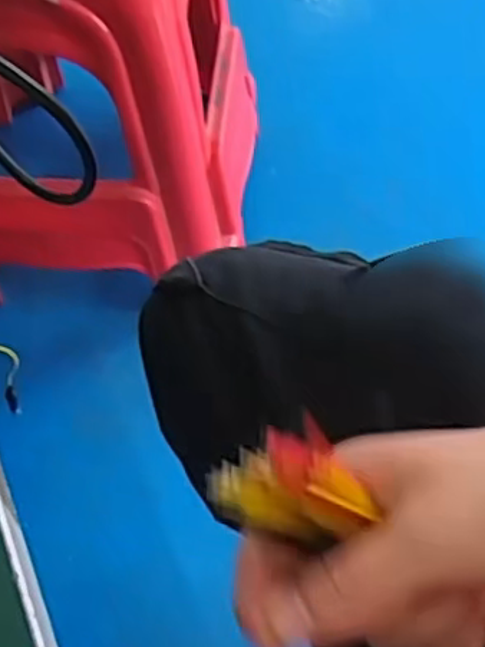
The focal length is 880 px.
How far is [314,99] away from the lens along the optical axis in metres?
1.573

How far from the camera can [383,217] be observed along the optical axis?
1.505 m

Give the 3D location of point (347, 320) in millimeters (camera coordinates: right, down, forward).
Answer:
(52, -2, 435)

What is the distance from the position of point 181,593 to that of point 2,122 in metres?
0.740

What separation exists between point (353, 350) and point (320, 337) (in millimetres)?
19

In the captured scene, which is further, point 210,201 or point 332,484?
point 210,201

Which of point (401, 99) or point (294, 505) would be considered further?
point (401, 99)

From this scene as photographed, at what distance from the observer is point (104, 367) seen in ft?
3.474

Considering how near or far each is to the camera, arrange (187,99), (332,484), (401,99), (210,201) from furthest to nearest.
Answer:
(401,99) > (210,201) > (187,99) > (332,484)

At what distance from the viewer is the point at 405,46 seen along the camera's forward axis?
145.9cm

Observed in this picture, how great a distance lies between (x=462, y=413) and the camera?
16.73 inches

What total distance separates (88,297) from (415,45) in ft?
2.392

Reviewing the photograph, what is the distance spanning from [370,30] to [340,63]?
0.081m

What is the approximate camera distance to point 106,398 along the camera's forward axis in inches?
40.85

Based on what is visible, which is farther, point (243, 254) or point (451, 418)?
point (243, 254)

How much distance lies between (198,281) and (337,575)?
29.2 centimetres

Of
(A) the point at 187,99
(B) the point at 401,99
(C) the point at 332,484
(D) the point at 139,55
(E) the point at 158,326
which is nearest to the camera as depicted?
(C) the point at 332,484

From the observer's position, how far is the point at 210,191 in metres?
1.007

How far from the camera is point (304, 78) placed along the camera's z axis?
1539mm

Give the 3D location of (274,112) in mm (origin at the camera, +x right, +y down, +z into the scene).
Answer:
(59, -384, 1584)

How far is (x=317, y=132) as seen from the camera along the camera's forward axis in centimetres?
160.6

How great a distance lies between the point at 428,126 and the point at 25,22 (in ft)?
2.693

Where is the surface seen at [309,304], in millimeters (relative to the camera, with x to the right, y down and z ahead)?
(34, -10, 454)
